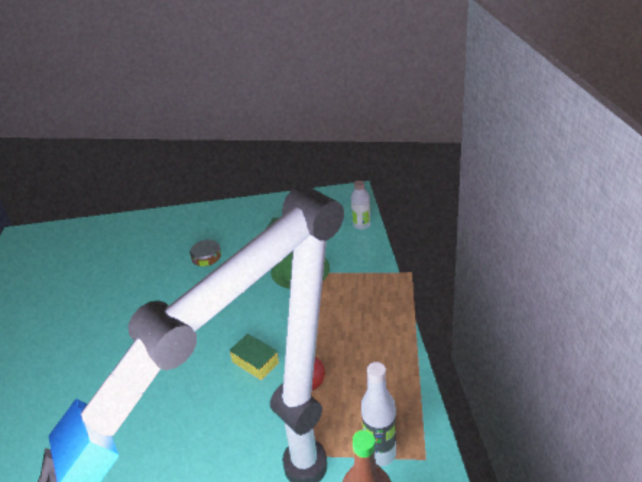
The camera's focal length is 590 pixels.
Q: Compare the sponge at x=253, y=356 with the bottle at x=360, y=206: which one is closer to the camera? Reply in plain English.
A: The sponge is in front.
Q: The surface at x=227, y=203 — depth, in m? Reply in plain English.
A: 1.89 meters from the camera.
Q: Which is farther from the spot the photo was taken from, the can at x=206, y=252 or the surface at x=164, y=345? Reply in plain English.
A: The can at x=206, y=252 sits farther back.
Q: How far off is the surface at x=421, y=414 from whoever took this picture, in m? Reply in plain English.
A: Around 1.23 meters.
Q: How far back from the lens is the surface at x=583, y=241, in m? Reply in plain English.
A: Depth: 1.18 meters.
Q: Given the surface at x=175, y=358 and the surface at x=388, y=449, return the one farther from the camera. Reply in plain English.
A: Farther: the surface at x=388, y=449
